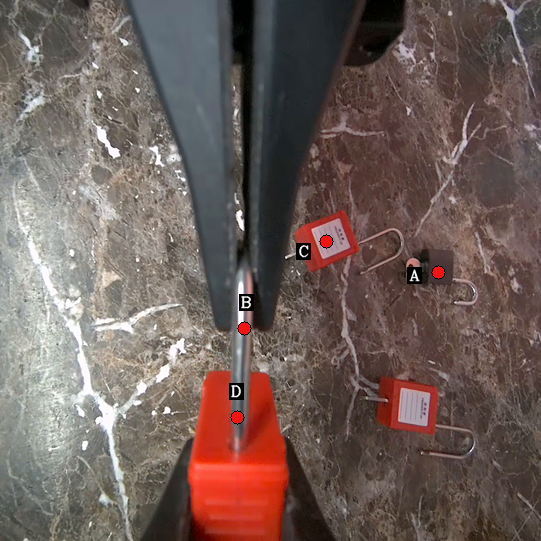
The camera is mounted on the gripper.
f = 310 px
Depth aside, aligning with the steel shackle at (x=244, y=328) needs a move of 0.003 metres to the right and 0.049 metres up.
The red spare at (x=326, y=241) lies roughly 0.213 metres from the fingertips.
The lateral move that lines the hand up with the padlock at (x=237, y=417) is 0.002 metres to the right.
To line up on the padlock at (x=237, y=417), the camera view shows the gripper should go up.
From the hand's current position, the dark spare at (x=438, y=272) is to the right.
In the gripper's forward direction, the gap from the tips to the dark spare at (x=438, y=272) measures 0.206 metres.
